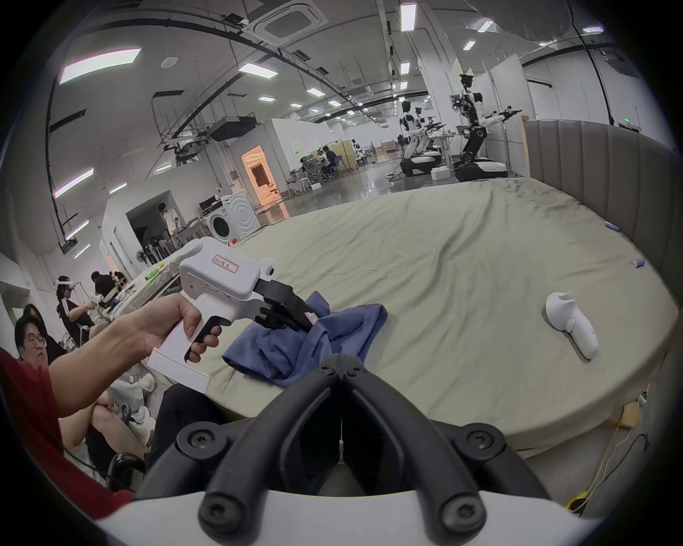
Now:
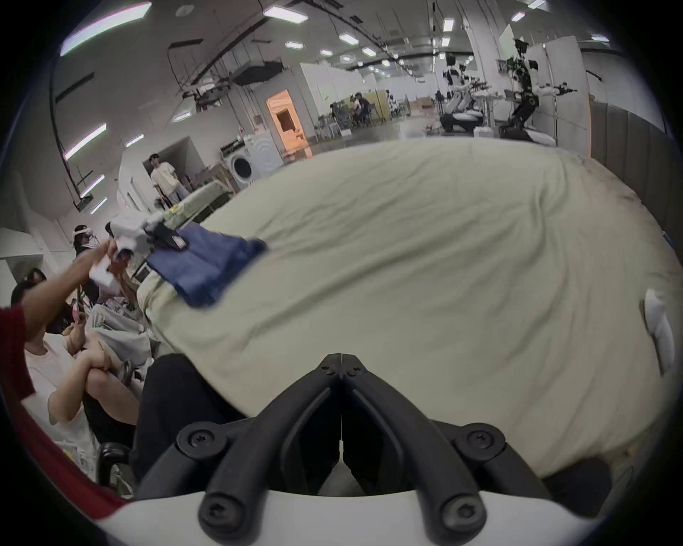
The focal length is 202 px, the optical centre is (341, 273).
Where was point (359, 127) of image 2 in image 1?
[328, 180]
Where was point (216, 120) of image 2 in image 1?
[194, 176]
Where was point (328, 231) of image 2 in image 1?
hidden
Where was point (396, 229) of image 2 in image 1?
[329, 294]
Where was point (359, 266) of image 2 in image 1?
hidden
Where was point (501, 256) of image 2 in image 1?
[393, 304]
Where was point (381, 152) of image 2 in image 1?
[334, 219]
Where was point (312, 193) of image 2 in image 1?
[278, 264]
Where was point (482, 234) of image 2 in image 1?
[384, 290]
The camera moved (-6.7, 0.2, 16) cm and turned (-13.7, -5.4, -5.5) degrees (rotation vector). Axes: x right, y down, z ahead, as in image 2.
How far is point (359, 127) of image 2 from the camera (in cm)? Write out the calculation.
Match in image 1: (328, 180)
Lens distortion: too large to triangulate
Estimated depth: about 553.4 cm
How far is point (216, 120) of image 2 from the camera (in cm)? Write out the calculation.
Match in image 1: (194, 176)
Lens distortion: too large to triangulate
Estimated depth: about 493.5 cm
